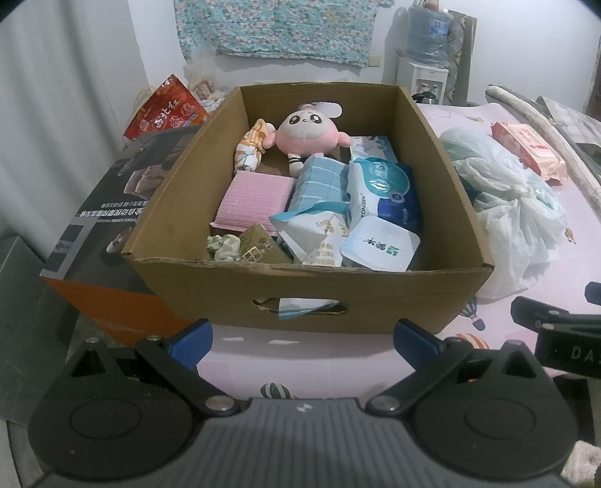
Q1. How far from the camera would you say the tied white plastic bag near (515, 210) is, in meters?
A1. Maybe 0.248 meters.

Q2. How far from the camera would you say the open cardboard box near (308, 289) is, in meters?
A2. Maybe 0.201 meters.

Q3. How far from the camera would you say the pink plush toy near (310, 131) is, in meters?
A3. Maybe 0.394 meters.

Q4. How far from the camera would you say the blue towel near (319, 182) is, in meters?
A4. Maybe 0.337 meters.

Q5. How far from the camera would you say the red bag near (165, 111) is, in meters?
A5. Maybe 1.170 meters.

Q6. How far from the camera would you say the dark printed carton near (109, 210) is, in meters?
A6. Maybe 0.496 meters.

